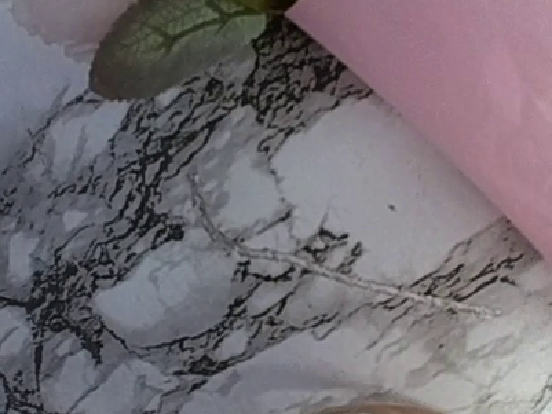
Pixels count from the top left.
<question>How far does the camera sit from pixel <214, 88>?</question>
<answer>10.8 cm.</answer>
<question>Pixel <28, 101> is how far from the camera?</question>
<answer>12.1 cm.</answer>
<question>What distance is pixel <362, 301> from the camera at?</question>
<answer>9.9 cm.</answer>
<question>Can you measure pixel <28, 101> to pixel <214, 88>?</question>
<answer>6.0 cm.</answer>
